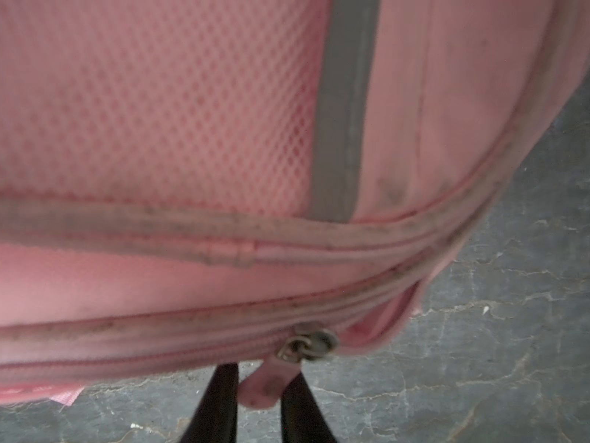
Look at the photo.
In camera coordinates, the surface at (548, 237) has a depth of 238 millimetres.
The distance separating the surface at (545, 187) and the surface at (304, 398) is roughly 256 millimetres.
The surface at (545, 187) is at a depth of 226 millimetres.
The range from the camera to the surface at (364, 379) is 214 millimetres.
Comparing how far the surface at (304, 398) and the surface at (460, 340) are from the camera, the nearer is the surface at (304, 398).
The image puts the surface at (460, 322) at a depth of 231 millimetres.
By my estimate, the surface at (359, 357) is 208 millimetres from the camera.
